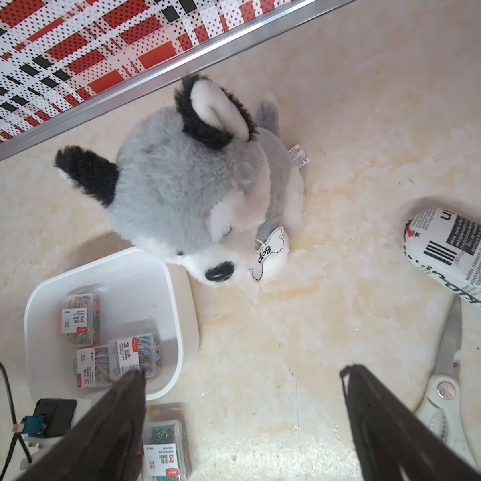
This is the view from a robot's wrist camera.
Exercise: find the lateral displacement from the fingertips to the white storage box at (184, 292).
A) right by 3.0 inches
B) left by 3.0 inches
B
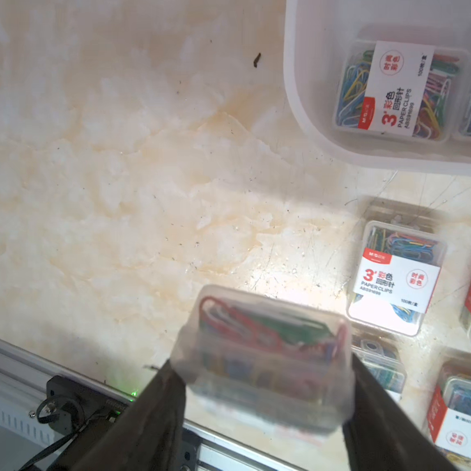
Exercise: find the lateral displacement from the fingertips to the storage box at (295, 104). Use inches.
right by 0.7 inches
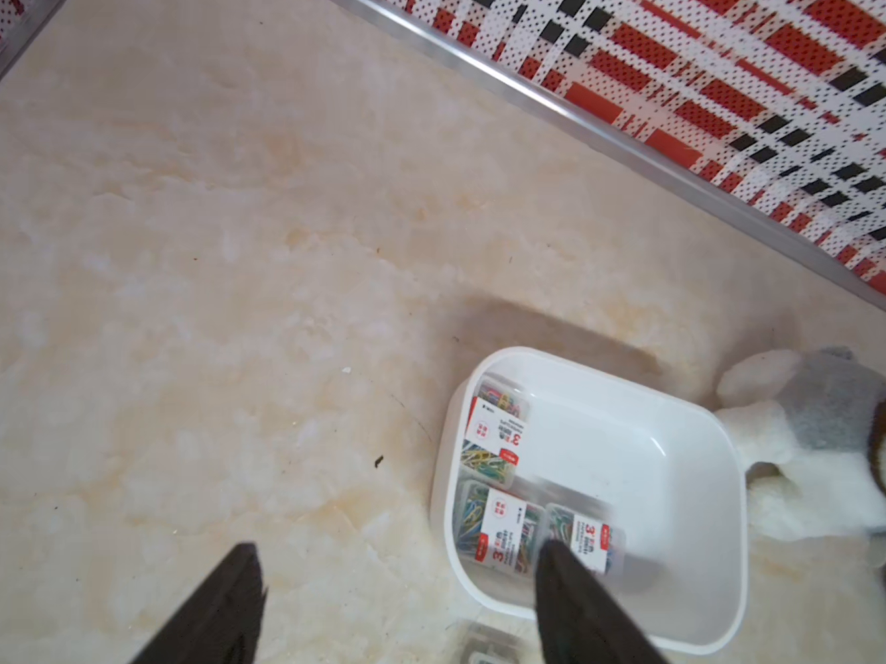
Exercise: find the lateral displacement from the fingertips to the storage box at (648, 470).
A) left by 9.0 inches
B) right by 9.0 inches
B
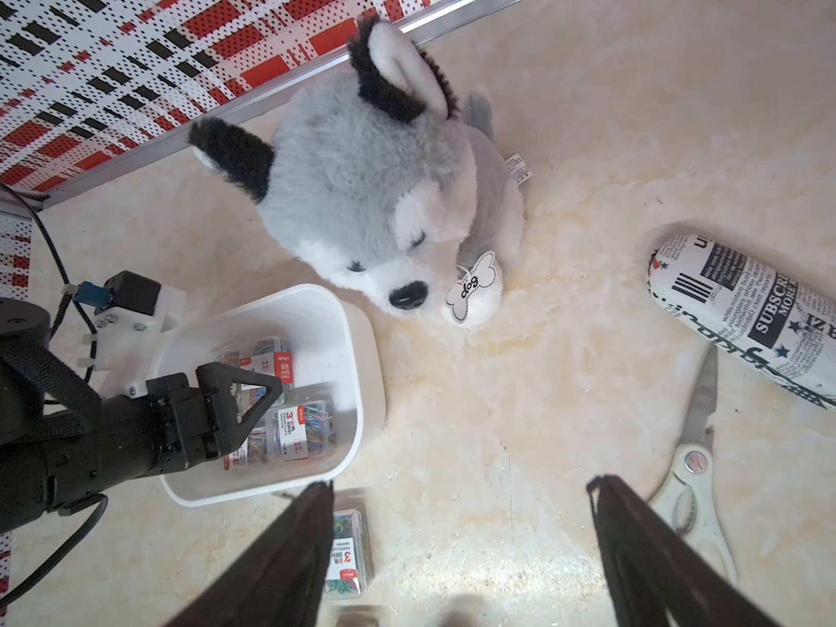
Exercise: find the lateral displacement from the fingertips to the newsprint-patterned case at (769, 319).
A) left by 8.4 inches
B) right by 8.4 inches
B
